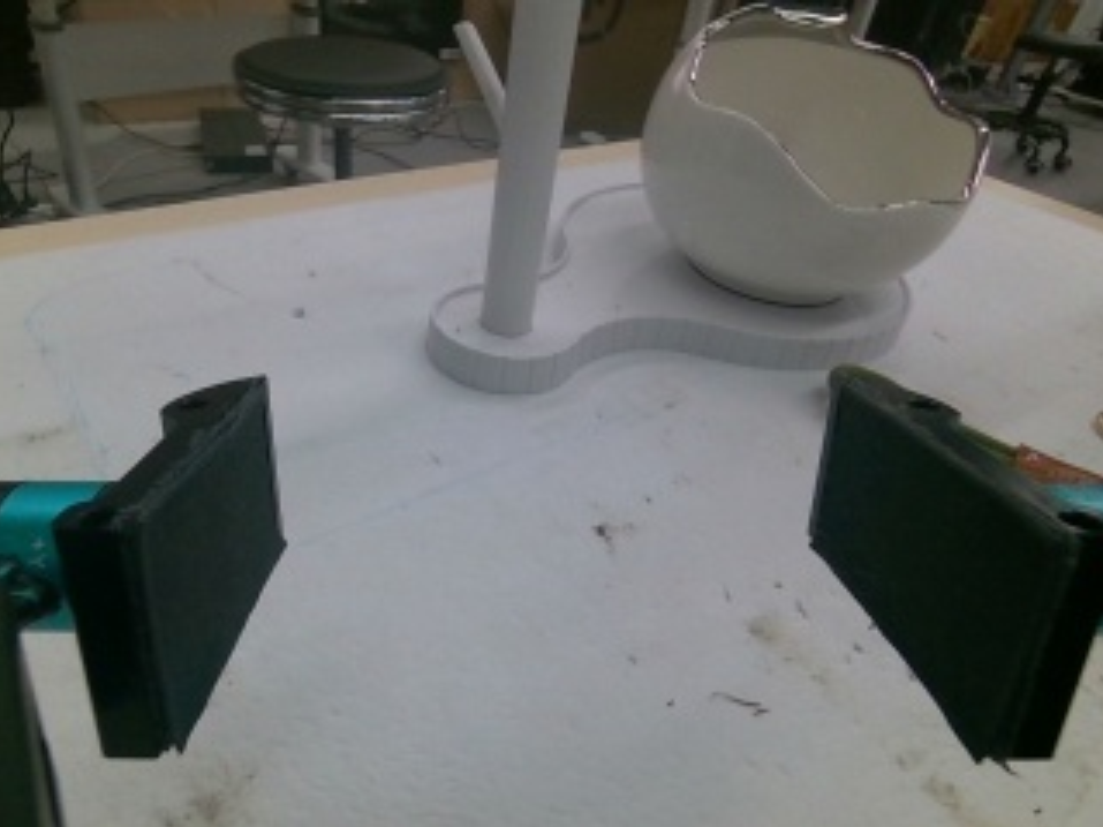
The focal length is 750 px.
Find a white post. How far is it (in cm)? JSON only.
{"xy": [537, 129], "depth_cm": 24.3}
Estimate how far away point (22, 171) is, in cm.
181.7
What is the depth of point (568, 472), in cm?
24.7
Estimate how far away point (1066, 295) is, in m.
0.411
